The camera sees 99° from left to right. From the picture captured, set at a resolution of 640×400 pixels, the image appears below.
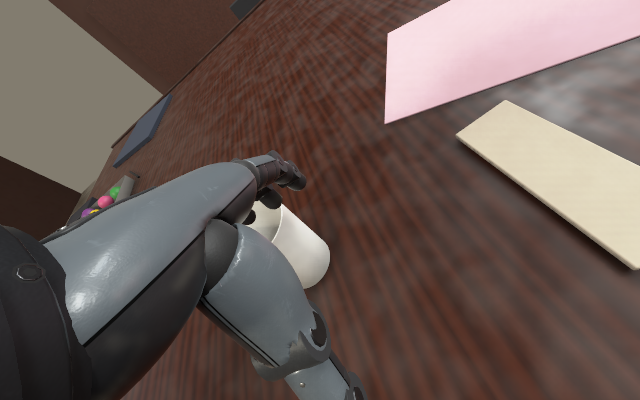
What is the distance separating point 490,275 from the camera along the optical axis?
0.22 meters

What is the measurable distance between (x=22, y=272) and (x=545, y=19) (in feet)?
1.55

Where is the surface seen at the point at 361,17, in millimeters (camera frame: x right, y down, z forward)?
(93, -408, 612)

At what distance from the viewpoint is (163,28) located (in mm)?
3240

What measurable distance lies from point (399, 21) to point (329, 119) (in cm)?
23.8

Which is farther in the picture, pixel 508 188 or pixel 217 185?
pixel 508 188

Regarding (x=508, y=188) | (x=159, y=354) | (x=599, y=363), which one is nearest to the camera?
(x=159, y=354)

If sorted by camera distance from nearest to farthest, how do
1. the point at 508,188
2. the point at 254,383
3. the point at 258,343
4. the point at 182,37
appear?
the point at 258,343
the point at 508,188
the point at 254,383
the point at 182,37

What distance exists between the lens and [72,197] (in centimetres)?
521.3

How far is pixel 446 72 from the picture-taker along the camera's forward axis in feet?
1.20

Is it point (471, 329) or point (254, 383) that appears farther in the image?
point (254, 383)

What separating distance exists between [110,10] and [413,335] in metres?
4.27

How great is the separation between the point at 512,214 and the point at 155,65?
427.6 centimetres

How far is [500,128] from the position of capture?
0.895 feet

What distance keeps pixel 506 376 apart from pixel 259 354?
0.19 meters

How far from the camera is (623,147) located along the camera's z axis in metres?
0.22

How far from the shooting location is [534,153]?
0.794ft

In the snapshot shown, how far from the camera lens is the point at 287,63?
0.72 metres

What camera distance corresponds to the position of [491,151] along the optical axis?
26.5cm

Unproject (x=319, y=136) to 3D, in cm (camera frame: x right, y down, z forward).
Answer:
(-0.1, -10.7, 46.0)

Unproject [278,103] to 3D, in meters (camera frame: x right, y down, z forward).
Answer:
(-0.094, -0.219, 0.620)

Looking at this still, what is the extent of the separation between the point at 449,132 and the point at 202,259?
31.7 cm

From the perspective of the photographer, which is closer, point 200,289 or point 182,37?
point 200,289
